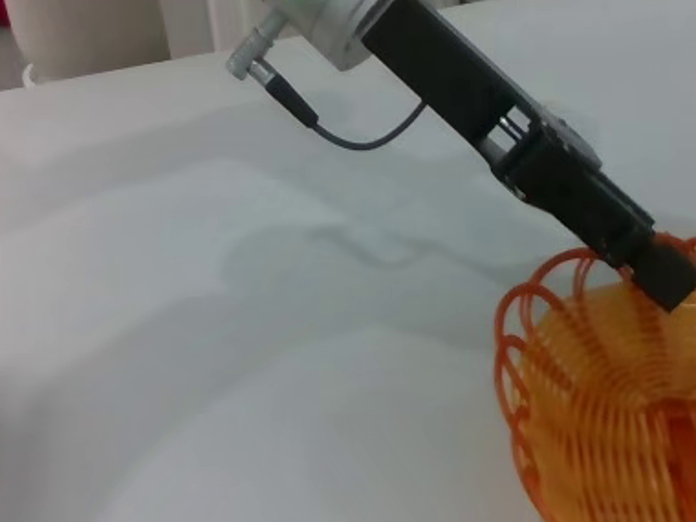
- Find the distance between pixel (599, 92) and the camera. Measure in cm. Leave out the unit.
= 62.6
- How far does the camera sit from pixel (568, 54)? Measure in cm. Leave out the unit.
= 67.9
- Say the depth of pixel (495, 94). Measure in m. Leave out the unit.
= 0.356
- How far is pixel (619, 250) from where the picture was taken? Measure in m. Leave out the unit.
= 0.364
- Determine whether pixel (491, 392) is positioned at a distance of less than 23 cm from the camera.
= no
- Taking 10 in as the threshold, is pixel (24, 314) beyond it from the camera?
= yes
